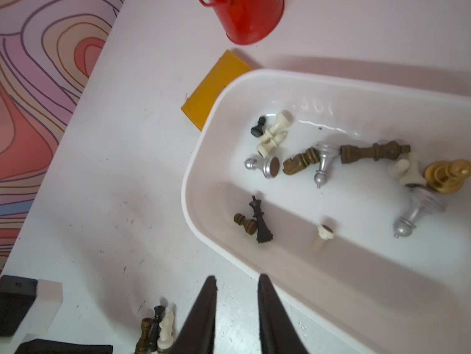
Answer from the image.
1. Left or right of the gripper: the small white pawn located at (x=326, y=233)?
Right
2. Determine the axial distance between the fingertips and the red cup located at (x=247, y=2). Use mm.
258 mm
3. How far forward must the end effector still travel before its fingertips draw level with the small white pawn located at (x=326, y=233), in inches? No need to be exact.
4 in
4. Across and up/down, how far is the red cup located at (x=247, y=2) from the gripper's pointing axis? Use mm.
Right 9 mm and up 142 mm
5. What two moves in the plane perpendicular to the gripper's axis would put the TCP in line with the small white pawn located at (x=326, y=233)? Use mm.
Right 83 mm and down 54 mm
